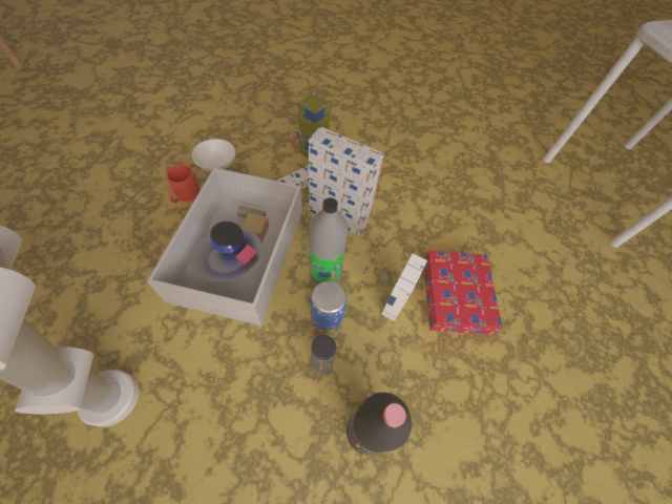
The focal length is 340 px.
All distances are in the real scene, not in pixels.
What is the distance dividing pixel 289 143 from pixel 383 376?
0.85m

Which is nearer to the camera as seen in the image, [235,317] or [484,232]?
[235,317]

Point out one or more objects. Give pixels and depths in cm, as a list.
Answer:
- box (404,287): 74.9 cm
- can (322,353): 71.2 cm
- bottle (379,424): 52.0 cm

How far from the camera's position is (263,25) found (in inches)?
65.14

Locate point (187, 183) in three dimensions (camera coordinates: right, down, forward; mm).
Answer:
(-439, -203, 1008)

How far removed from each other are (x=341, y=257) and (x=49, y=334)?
0.73m

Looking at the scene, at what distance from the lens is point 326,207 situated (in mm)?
691

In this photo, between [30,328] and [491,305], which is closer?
[30,328]

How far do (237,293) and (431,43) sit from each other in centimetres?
154.2

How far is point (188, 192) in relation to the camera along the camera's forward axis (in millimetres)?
1036

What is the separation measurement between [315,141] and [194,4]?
1481 millimetres

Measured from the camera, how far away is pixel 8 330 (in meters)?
0.36

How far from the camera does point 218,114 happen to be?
50.77 inches

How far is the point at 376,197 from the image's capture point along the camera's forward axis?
1.12 meters

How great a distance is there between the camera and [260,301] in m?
0.81

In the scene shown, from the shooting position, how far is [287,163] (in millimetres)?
1180

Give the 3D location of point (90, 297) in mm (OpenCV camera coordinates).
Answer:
(-634, 118, 882)
